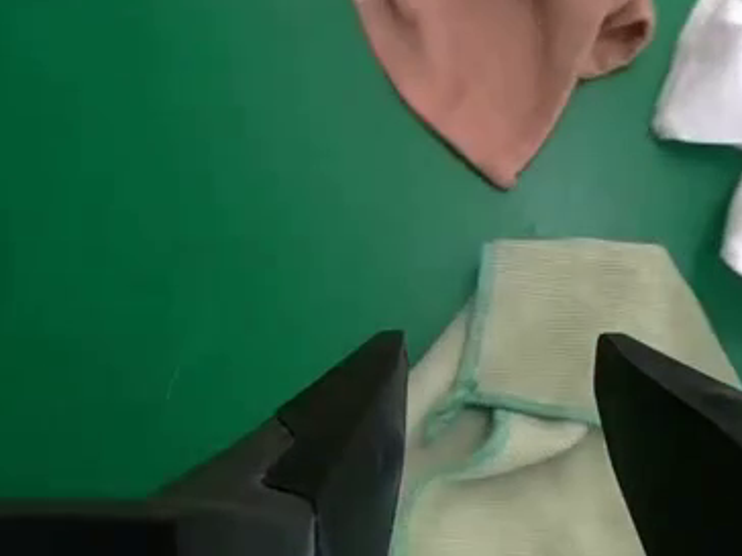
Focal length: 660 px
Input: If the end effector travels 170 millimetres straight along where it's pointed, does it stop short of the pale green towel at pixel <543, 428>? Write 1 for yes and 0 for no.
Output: 0
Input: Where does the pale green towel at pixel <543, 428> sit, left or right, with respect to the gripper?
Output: right
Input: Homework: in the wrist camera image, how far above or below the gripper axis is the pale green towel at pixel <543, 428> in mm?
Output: down 108 millimetres
